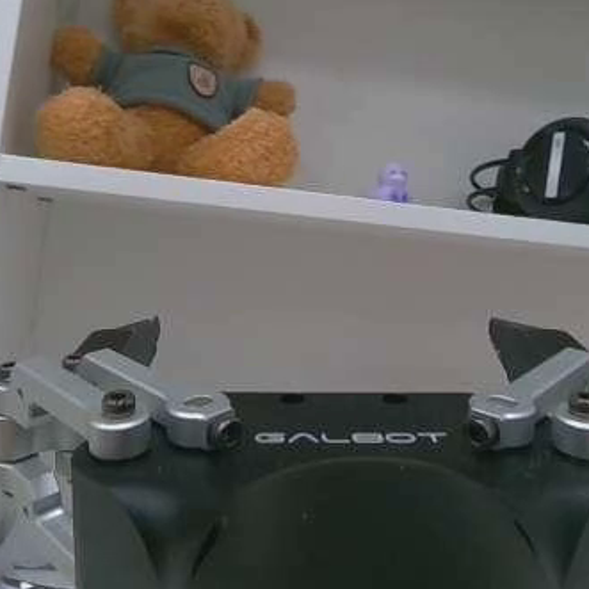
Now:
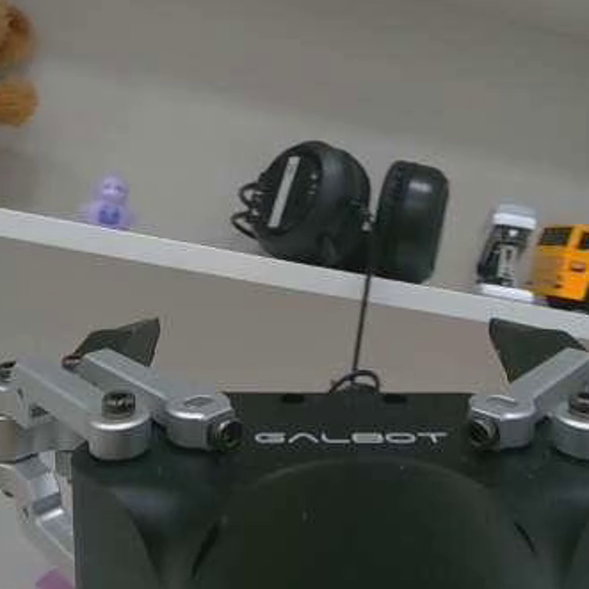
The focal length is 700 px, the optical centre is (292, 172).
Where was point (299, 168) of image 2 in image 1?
[567, 142]
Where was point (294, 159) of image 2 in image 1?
[559, 134]
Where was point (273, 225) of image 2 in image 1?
[550, 195]
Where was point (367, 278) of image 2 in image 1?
out of view
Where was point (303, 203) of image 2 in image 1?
[580, 174]
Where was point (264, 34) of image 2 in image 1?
[458, 22]
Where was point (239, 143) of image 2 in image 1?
[447, 125]
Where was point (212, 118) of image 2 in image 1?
[421, 104]
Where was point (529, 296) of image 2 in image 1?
out of view
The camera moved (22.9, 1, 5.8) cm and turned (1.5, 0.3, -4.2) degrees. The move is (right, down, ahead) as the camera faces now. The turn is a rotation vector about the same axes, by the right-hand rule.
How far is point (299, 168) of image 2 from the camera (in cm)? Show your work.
In image 1: (567, 142)
Lens distortion: small
With the camera's turn undone = (567, 142) rotated by (-1.5, -0.3, 4.2) degrees = (563, 180)
Parallax in x = 563 − 299 = 264 px
Pixels from centre = 563 − 292 = 271 px
Depth = (focal length × move right − pixels from centre × move ahead) / parallax = (700 × 22.9 − 271 × 5.8) / 264 = (16030 − 1571.8) / 264 = 14458.2 / 264 = 54.8 cm
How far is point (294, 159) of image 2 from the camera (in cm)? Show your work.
In image 1: (559, 134)
Lens distortion: small
With the camera's turn undone = (559, 134) rotated by (-1.5, -0.3, 4.2) degrees = (556, 172)
Parallax in x = 556 − 294 = 262 px
Pixels from centre = 556 − 292 = 264 px
Depth = (focal length × move right − pixels from centre × move ahead) / parallax = (700 × 22.9 − 264 × 5.8) / 262 = (16030 − 1531.2) / 262 = 14498.8 / 262 = 55.3 cm
